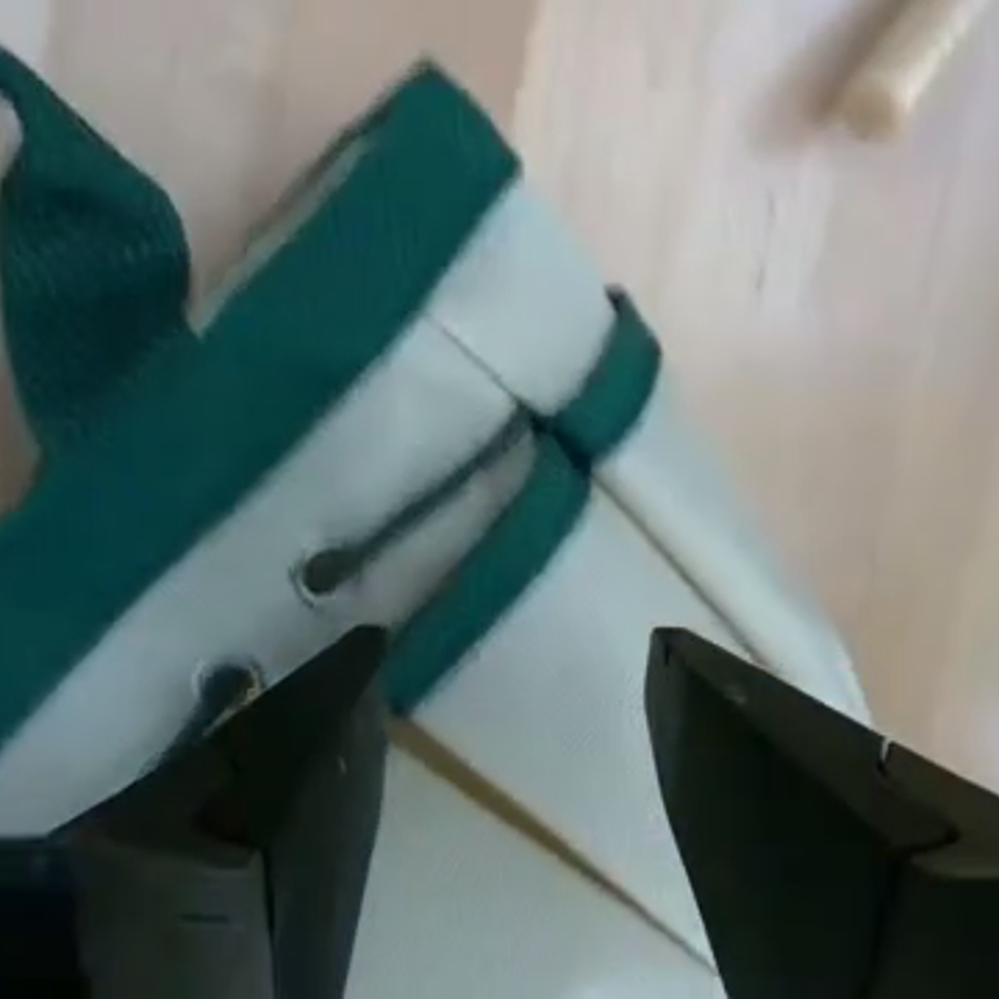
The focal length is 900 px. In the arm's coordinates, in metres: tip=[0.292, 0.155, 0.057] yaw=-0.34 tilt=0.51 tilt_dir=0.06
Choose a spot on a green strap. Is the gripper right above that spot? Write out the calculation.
Green strap: pixel (87, 234)
Going straight down, the gripper lands at: (316, 555)
Error right in the picture ≈ -0.039 m
Error up in the picture ≈ 0.057 m
Picture right, in the arm's axes = (cos(yaw), sin(yaw)) = (cos(-0.34), sin(-0.34)) = (0.943, -0.333)
Picture up, in the arm's axes = (-sin(yaw), cos(yaw)) = (0.333, 0.943)
Move = error right * picture right + error up * picture up = -0.039 * (0.943, -0.333) + 0.057 * (0.333, 0.943) = (-0.018, 0.067) m
Target = tip + move = (0.292, 0.155) + (-0.018, 0.067) = (0.274, 0.222) m
Length of the move = sqrt((-0.018)^2 + 0.067^2) = 0.069 m
Lined up (within 0.02 m)? 0.069 >= 0.02, so no
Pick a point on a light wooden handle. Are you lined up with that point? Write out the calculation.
Light wooden handle: pixel (883, 87)
Going straight down, the gripper lands at: (316, 555)
Error right in the picture ≈ 0.151 m
Error up in the picture ≈ 0.105 m
Picture right, in the arm's axes = (cos(yaw), sin(yaw)) = (cos(-0.34), sin(-0.34)) = (0.943, -0.333)
Picture up, in the arm's axes = (-sin(yaw), cos(yaw)) = (0.333, 0.943)
Move = error right * picture right + error up * picture up = 0.151 * (0.943, -0.333) + 0.105 * (0.333, 0.943) = (0.177, 0.049) m
Target = tip + move = (0.292, 0.155) + (0.177, 0.049) = (0.469, 0.204) m
Length of the move = sqrt(0.177^2 + 0.049^2) = 0.184 m
Lined up (within 0.02 m)? 0.184 >= 0.02, so no
